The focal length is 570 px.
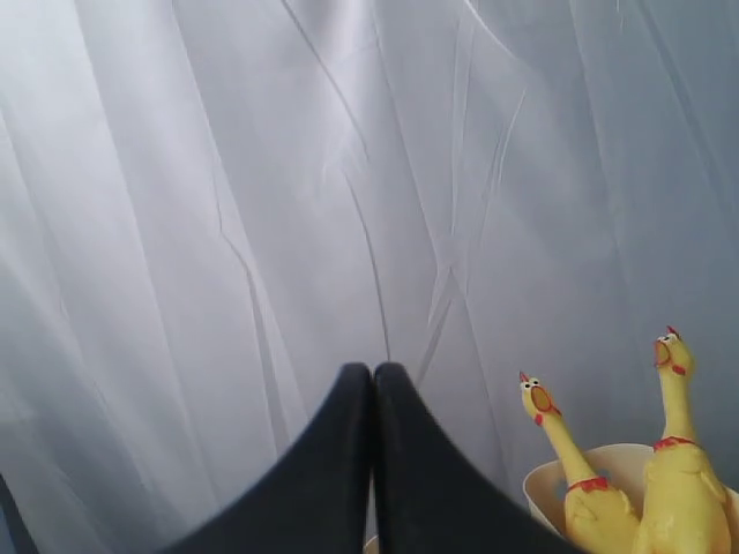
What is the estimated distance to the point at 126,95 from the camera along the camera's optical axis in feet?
2.398

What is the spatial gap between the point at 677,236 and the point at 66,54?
88.4 centimetres

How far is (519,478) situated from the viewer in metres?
0.858

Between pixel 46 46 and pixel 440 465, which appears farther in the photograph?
pixel 46 46

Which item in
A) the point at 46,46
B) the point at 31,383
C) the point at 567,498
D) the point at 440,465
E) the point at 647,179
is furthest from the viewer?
the point at 647,179

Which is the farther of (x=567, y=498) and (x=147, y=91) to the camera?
(x=147, y=91)

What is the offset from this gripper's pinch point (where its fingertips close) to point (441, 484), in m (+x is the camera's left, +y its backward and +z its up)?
(-0.008, 0.046, 0.002)

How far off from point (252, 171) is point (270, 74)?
0.435 feet

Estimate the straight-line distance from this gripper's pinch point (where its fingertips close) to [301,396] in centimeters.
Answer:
68.7

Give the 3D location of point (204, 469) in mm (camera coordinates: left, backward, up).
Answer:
(224, -785, -299)

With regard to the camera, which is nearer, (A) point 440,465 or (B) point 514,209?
(A) point 440,465

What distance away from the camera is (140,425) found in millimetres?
773

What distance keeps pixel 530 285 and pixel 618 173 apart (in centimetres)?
20.9

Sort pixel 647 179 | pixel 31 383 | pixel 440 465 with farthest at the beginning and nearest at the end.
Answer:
1. pixel 647 179
2. pixel 31 383
3. pixel 440 465

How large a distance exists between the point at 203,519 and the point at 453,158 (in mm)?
613

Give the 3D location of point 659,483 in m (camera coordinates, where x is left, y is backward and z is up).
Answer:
(-0.304, -0.599, -0.242)

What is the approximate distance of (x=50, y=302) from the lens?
745 millimetres

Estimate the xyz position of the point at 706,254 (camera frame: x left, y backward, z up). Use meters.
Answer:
(-0.515, -0.875, -0.006)

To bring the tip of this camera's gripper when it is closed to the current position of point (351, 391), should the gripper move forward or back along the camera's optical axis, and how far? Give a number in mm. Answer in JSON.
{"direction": "back", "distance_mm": 20}

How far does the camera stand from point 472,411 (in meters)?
0.829

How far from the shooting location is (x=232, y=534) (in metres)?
0.061

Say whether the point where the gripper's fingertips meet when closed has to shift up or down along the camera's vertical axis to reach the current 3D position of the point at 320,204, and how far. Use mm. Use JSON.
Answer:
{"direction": "up", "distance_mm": 94}

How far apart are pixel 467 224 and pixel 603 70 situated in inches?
11.76

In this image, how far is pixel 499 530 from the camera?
63 millimetres

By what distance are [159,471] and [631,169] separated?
0.793 metres

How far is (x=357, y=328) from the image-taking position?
2.565ft

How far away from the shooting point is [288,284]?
0.766 meters
